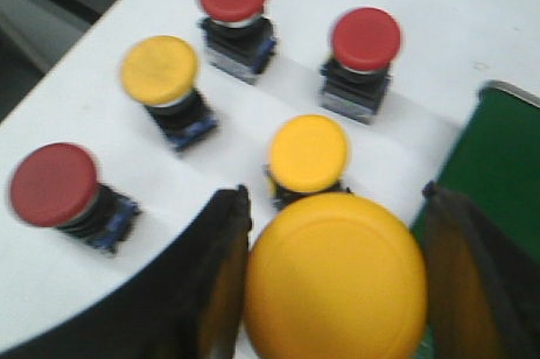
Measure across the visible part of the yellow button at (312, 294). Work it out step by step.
True span: about 3.5 cm
Edges: (246, 294), (426, 294)
Apparent span = 426 - 246 = 180 px
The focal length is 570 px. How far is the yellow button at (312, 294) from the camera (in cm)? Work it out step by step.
Depth = focal length * true span / apparent span = 570 * 3.5 / 180 = 11.1 cm
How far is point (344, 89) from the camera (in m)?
0.324
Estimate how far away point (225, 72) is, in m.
0.364
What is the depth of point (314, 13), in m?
0.387
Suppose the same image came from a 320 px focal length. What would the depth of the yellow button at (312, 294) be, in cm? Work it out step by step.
Depth = focal length * true span / apparent span = 320 * 3.5 / 180 = 6.2 cm
